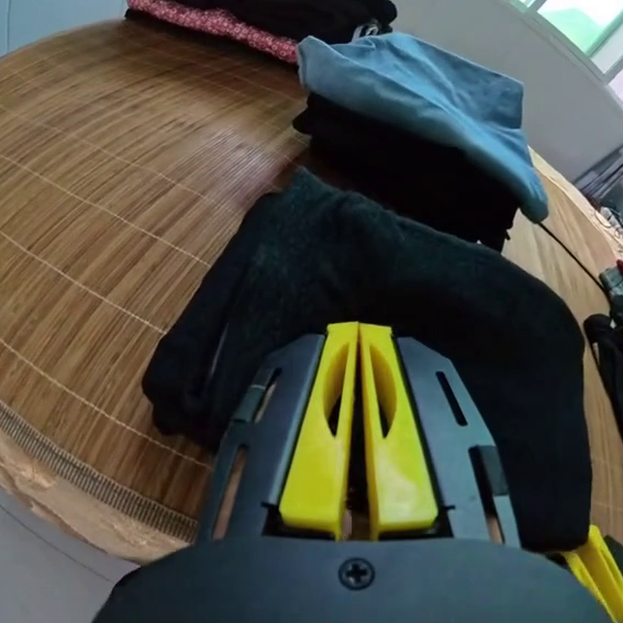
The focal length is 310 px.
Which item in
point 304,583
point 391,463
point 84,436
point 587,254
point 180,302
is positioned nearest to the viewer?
point 304,583

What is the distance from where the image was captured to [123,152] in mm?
287

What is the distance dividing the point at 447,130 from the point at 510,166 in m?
0.089

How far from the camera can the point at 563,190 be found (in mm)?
1047

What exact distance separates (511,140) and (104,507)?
2.036ft

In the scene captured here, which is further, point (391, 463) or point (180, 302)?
point (180, 302)

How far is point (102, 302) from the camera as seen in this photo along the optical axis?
20.5cm

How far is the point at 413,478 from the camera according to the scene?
6.3 centimetres

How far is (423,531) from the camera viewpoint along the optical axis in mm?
54

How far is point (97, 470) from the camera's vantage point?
15.1 cm

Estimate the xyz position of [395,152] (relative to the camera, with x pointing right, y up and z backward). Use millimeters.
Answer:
(94, 191, -334)

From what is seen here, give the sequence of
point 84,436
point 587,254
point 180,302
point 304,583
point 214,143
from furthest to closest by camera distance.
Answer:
point 587,254, point 214,143, point 180,302, point 84,436, point 304,583

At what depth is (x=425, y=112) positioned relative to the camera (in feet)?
0.937

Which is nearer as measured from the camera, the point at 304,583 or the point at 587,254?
the point at 304,583

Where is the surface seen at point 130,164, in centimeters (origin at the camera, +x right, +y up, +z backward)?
(-19.5, 15.6, -28.1)

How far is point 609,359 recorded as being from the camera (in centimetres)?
41.9

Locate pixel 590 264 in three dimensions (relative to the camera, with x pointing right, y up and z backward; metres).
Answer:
(0.830, 0.161, -0.683)

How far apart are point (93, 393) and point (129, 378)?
0.088ft

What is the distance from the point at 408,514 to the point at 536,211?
1.318 feet

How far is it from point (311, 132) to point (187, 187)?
0.549 feet

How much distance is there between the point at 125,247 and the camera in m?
0.234

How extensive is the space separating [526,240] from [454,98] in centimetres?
32.2

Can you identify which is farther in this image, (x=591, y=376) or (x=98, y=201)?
(x=591, y=376)
